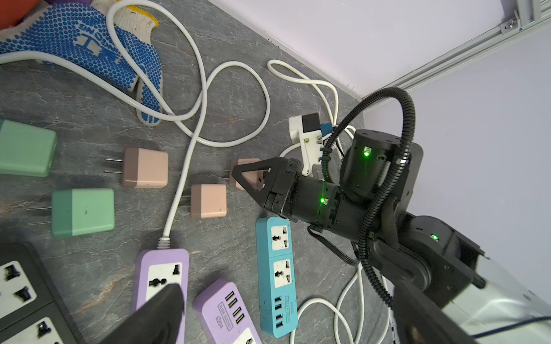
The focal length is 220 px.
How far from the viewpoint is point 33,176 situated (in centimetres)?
22.4

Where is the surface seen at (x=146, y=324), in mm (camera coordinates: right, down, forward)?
(-42, 46, 74)

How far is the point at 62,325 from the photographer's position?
0.19 meters

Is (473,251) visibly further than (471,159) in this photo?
No

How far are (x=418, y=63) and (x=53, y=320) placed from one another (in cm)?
83.7

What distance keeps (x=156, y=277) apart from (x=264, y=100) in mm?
328

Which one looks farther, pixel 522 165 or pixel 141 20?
pixel 522 165

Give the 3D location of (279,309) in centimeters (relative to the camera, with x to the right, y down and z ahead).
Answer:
(0.6, 18.8, 32.4)

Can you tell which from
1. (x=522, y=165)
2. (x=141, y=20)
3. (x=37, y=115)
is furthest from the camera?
(x=522, y=165)

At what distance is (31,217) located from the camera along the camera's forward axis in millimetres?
217

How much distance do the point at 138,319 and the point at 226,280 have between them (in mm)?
265

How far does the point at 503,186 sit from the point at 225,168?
2.024ft

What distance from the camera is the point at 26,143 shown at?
20.6 centimetres

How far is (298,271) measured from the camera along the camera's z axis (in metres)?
0.40

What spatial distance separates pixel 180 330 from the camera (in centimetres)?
24.4

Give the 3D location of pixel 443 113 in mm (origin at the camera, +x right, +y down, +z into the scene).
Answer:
(463, -150, 591)

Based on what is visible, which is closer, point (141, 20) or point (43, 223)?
point (43, 223)

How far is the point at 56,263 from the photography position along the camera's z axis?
0.22m

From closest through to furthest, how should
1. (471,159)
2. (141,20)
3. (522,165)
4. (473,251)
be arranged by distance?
(473,251) < (141,20) < (522,165) < (471,159)

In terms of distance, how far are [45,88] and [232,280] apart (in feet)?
0.99

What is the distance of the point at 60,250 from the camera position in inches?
8.82

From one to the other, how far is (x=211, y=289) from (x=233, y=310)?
3.8 cm

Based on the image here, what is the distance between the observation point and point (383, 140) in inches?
8.54
